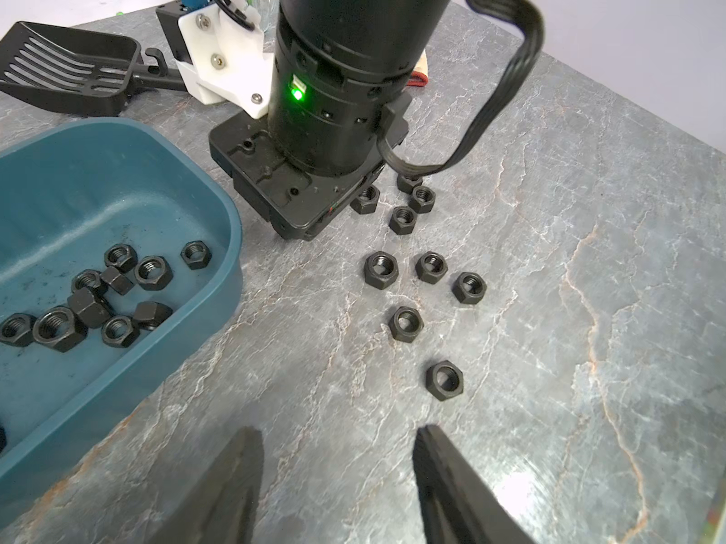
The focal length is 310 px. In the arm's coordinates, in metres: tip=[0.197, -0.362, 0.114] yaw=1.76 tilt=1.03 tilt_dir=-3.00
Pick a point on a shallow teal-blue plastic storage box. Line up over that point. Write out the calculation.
Shallow teal-blue plastic storage box: at (17, 221)
Spot straight below the gripper: (319, 455)
Gap right in the image: about -0.209 m
Gap up in the image: about 0.127 m
Image right, in the arm's axes = (cos(yaw), sin(yaw)) = (cos(1.76), sin(1.76)) = (-0.188, 0.982)
Image up, in the arm's axes = (-sin(yaw), cos(yaw)) = (-0.982, -0.188)
Move = gap right * image right + gap up * image up = -0.209 * (-0.188, 0.982) + 0.127 * (-0.982, -0.188) = (-0.085, -0.229) m
Goal = tip + move = (0.197, -0.362) + (-0.085, -0.229) = (0.112, -0.591) m
Distance to move = sqrt((-0.085)^2 + (-0.229)^2) = 0.244 m
Lined up before moving (within 0.02 m)? 0.244 >= 0.02, so no
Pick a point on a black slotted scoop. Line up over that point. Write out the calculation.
Black slotted scoop: at (71, 70)
Spot straight below the gripper: (319, 455)
Gap right in the image: about -0.271 m
Gap up in the image: about 0.330 m
Image right, in the arm's axes = (cos(yaw), sin(yaw)) = (cos(1.76), sin(1.76)) = (-0.188, 0.982)
Image up, in the arm's axes = (-sin(yaw), cos(yaw)) = (-0.982, -0.188)
Move = gap right * image right + gap up * image up = -0.271 * (-0.188, 0.982) + 0.330 * (-0.982, -0.188) = (-0.273, -0.328) m
Goal = tip + move = (0.197, -0.362) + (-0.273, -0.328) = (-0.076, -0.690) m
Distance to move = sqrt((-0.273)^2 + (-0.328)^2) = 0.427 m
Lined up before moving (within 0.02 m)? 0.427 >= 0.02, so no
